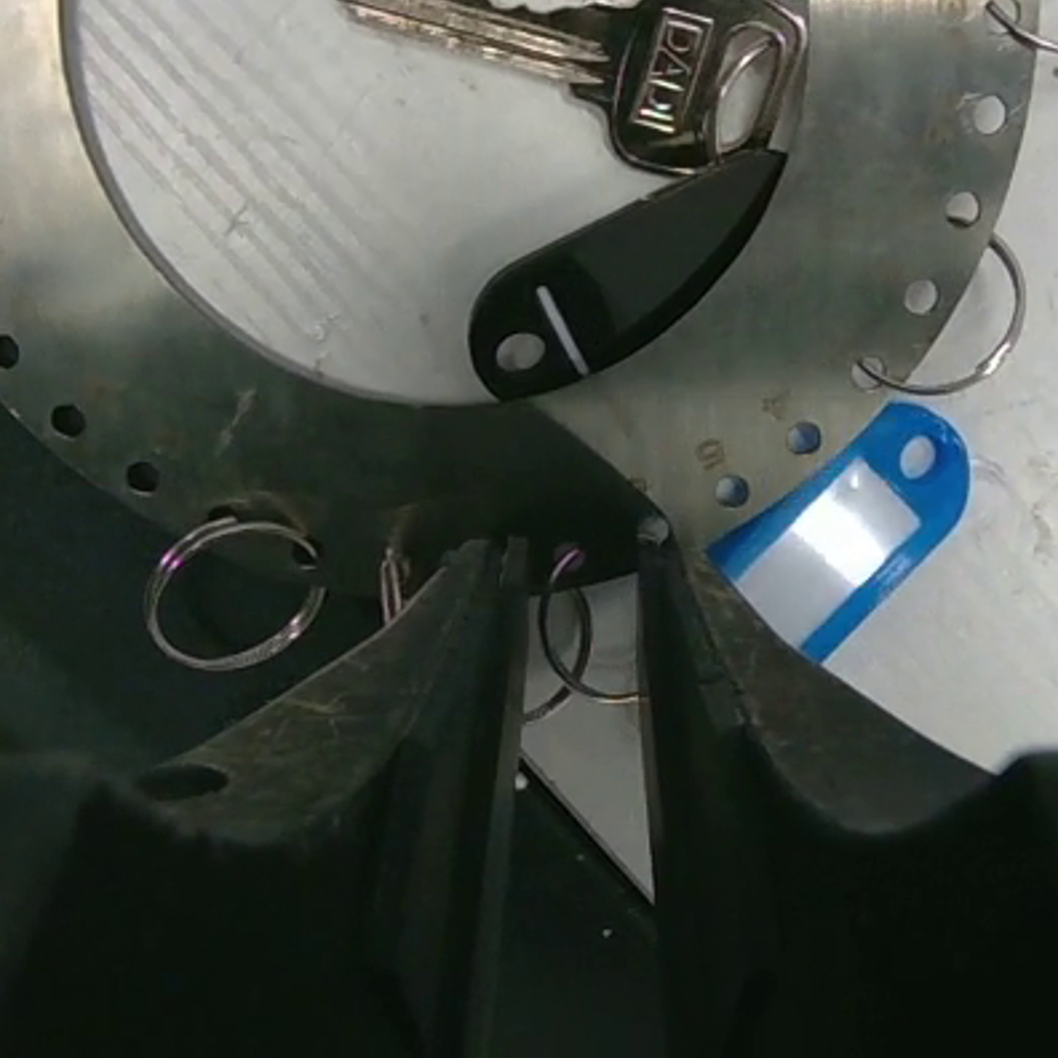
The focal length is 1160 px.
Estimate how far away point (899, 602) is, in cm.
16.3
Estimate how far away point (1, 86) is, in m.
0.135
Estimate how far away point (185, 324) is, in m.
0.143
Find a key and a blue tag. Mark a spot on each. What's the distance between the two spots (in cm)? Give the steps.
Key: pixel (647, 57), depth ~ 13.6 cm
Blue tag: pixel (821, 557), depth ~ 15.6 cm
Difference across the image ~ 6.6 cm
Depth difference = 15.6 - 13.6 = 2.0 cm
Distance = sqrt(difference across the image**2 + depth difference**2) = sqrt(6.6**2 + 2.0**2) = 6.9 cm
